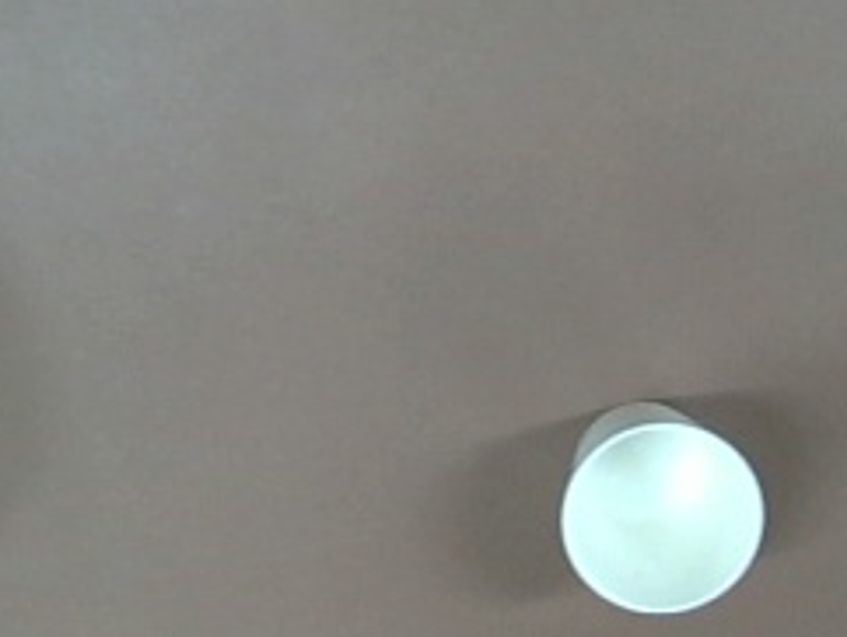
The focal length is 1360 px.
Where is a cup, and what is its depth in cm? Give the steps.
Location: (663, 516)
Edges: (571, 470), (749, 559)
Apparent size = sqrt((749 - 571)^2 + (559 - 470)^2) = 199 px
True size ≈ 7.7 cm
Distance from the camera = focal length * true size / apparent size = 1360 * 7.7 / 199 = 52.6 cm
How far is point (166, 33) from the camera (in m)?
0.570
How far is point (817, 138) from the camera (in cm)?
57.6
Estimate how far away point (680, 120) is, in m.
0.575
